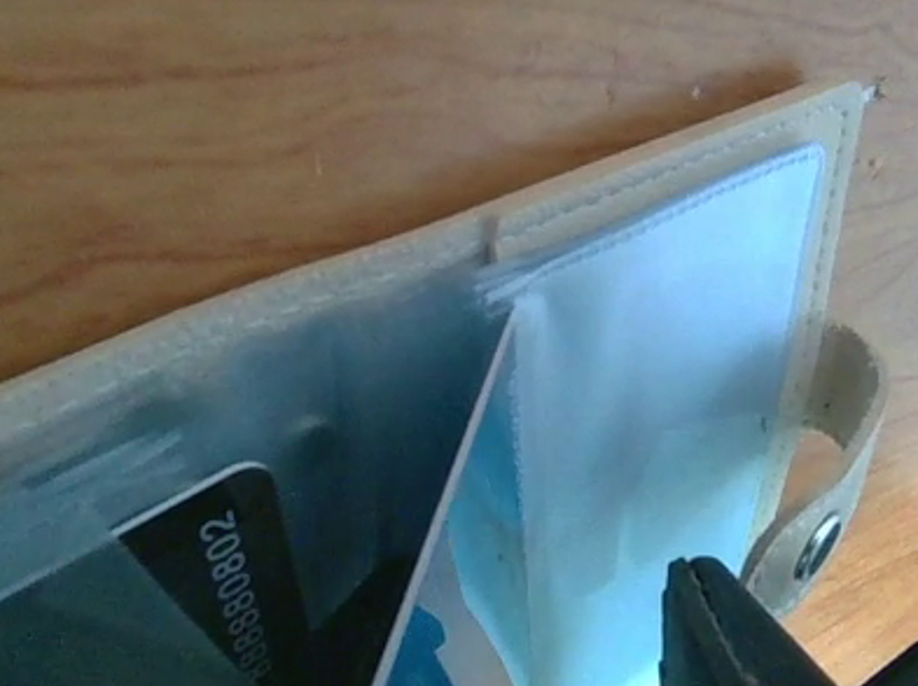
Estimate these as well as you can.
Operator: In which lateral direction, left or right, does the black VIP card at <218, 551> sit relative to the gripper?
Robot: left
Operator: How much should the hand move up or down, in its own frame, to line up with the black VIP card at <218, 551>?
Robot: up by 2 cm
